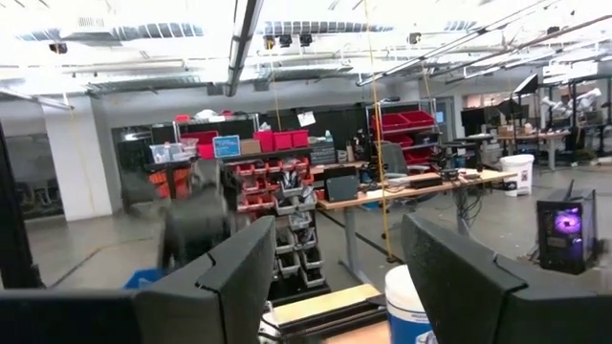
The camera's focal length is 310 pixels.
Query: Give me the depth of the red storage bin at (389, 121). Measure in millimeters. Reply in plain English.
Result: Looking through the camera, the red storage bin at (389, 121) is about 5009 millimeters away.
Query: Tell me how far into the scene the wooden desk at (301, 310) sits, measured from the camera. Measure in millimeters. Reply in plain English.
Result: The wooden desk at (301, 310) lies at roughly 820 millimeters from the camera.
